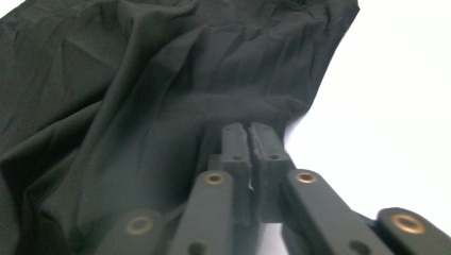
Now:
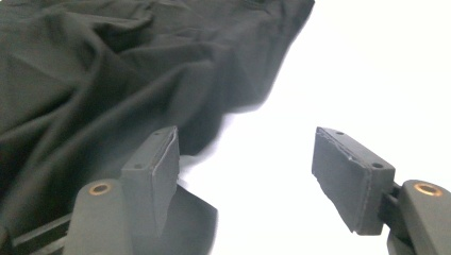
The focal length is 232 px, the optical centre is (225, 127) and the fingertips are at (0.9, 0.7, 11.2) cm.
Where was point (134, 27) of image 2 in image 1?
[179, 12]
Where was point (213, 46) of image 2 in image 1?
[258, 43]
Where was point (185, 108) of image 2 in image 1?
[238, 105]
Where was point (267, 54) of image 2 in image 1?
[312, 57]
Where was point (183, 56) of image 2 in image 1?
[230, 51]
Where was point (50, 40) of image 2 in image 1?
[102, 27]
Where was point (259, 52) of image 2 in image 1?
[303, 54]
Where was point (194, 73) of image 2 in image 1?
[242, 69]
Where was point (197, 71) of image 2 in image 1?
[245, 67]
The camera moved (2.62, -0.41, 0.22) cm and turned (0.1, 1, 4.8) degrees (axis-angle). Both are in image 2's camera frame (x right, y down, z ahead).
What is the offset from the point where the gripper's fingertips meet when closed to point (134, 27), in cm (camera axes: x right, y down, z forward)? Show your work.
Same point in image 1: (179, 12)
Lens distortion: small
Corrected for the turn = (179, 12) rotated by (-0.1, -1, -4.8) degrees = (165, 16)
Shift in x = 165 - 134 = 31 px
Pixels from centre = 165 - 225 = -60 px
Depth = (focal length * move right - pixels from centre * move ahead) / shift = (232 * 2.62 - (-60) * 0.22) / 31 = (607.84 - (-13.2)) / 31 = 621.04 / 31 = 20.0 cm
Right of the camera = (x - centre x) * depth / focal length = (134 - 225) * 20.0 / 232 = -7.8 cm
Down from the camera = (y - centre y) * depth / focal length = (27 - 127) * 20.0 / 232 = -8.6 cm
From the fingertips = (right, down, depth) - fingertips = (-7.8, -8.6, 20.0) - (0.9, 0.7, 11.2) = (-8.7, -9.3, 8.8) cm
Between the fingers? no
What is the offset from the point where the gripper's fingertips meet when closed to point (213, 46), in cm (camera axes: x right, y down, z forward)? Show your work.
Same point in image 1: (258, 43)
Lens distortion: small
Corrected for the turn = (258, 43) rotated by (-0.1, -1, -4.8) degrees = (247, 41)
Shift in x = 247 - 213 = 34 px
Pixels from centre = 247 - 225 = 22 px
Depth = (focal length * move right - pixels from centre * move ahead) / shift = (232 * 2.62 - 22 * 0.22) / 34 = (607.84 - 4.84) / 34 = 603 / 34 = 17.7 cm
Right of the camera = (x - centre x) * depth / focal length = (213 - 225) * 17.7 / 232 = -0.9 cm
Down from the camera = (y - centre y) * depth / focal length = (46 - 127) * 17.7 / 232 = -6.2 cm
From the fingertips = (right, down, depth) - fingertips = (-0.9, -6.2, 17.7) - (0.9, 0.7, 11.2) = (-1.8, -6.9, 6.5) cm
Between the fingers? no
